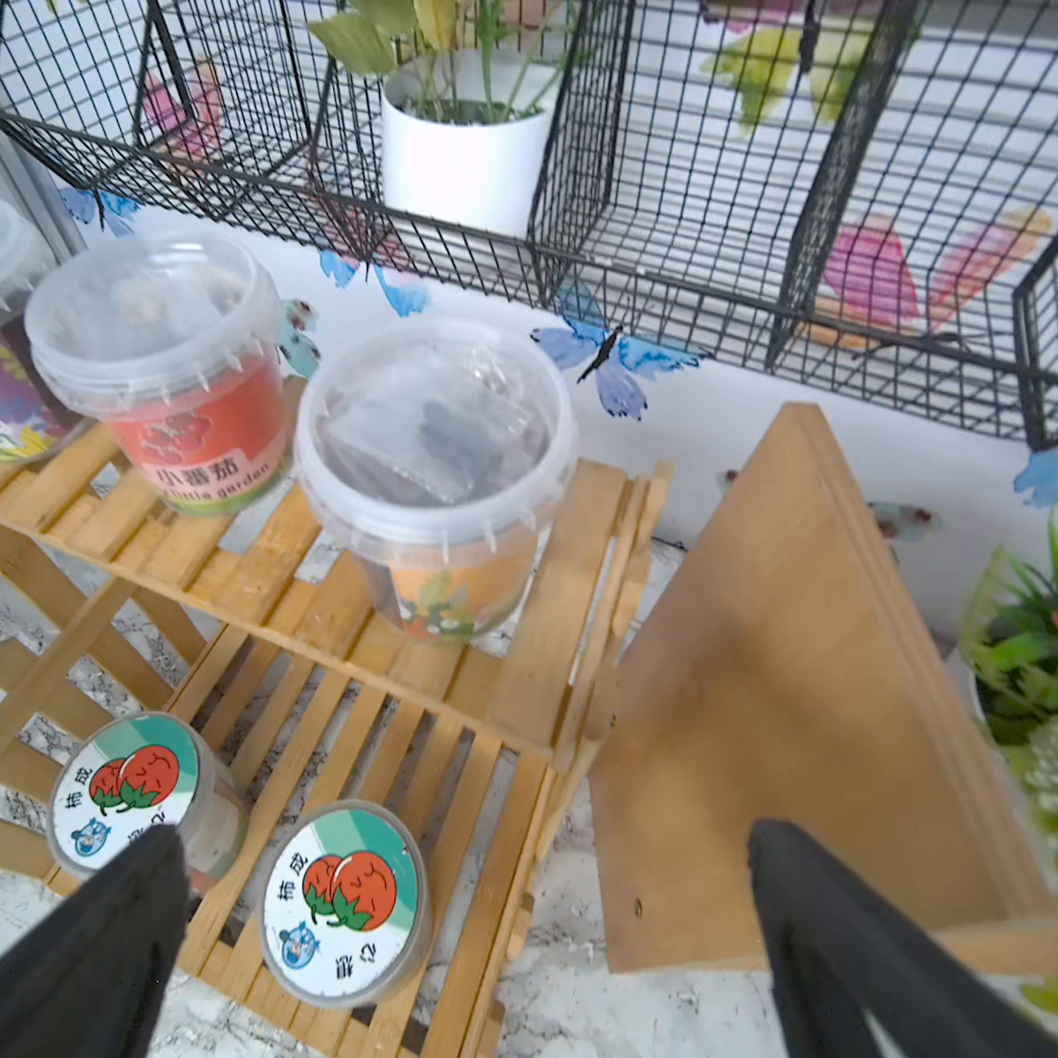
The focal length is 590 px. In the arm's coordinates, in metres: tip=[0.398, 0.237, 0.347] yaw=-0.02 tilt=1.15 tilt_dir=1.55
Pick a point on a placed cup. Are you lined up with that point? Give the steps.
Placed cup: pixel (152, 321)
Spot straight below the gripper: (459, 995)
Gap right in the picture ≈ -0.088 m
Gap up in the picture ≈ 0.127 m
Picture right, in the arm's axes = (cos(yaw), sin(yaw)) = (cos(-0.02), sin(-0.02)) = (1.000, -0.020)
Picture up, in the arm's axes = (-sin(yaw), cos(yaw)) = (0.020, 1.000)
Move = gap right × picture right + gap up × picture up = -0.088 × (1.000, -0.020) + 0.127 × (0.020, 1.000) = (-0.085, 0.129) m
Goal = tip + move = (0.398, 0.237) + (-0.085, 0.129) = (0.313, 0.366) m
Distance to move = √((-0.085)² + 0.129²) = 0.154 m
Lined up (within 0.02 m)? 0.154 ≥ 0.02, so no
